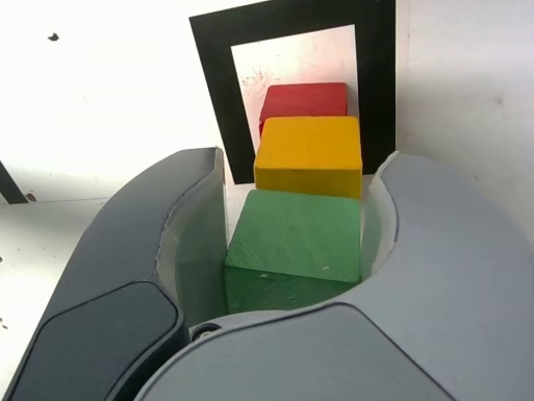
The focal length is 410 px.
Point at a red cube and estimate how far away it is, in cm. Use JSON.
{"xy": [315, 99], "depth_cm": 19.9}
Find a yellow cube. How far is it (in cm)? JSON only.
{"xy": [306, 154], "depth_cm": 15.8}
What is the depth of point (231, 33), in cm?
20.5
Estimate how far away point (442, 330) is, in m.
0.06
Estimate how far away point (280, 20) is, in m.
0.20
